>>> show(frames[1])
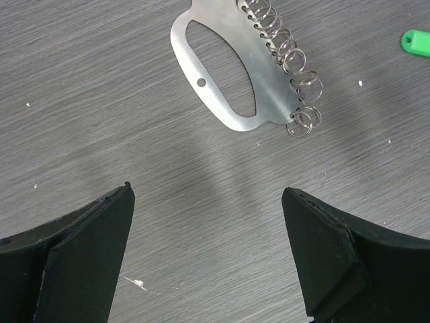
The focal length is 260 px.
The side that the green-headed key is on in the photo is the right.
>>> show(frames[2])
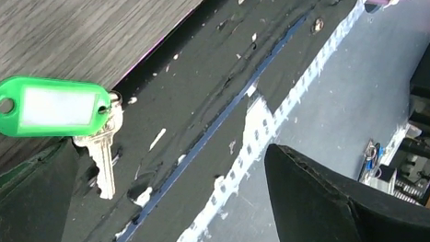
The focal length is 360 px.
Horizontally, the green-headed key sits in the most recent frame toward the left.
